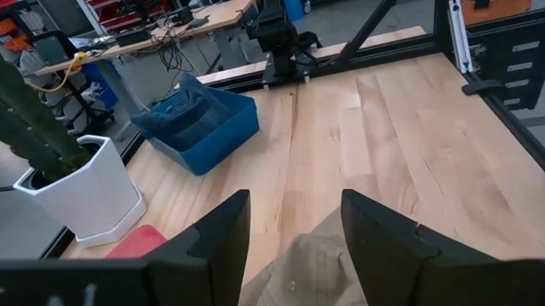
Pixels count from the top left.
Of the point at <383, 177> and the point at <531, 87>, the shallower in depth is the point at <383, 177>.
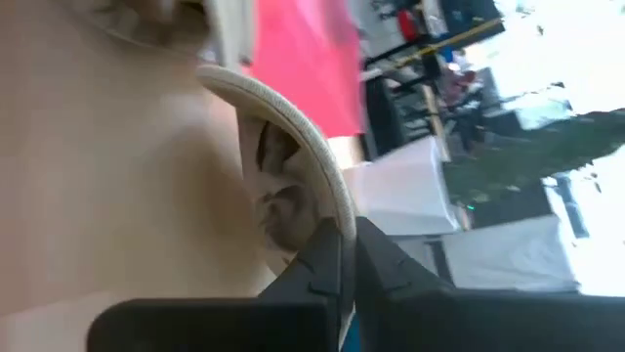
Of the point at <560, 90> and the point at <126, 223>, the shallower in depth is the point at <126, 223>.
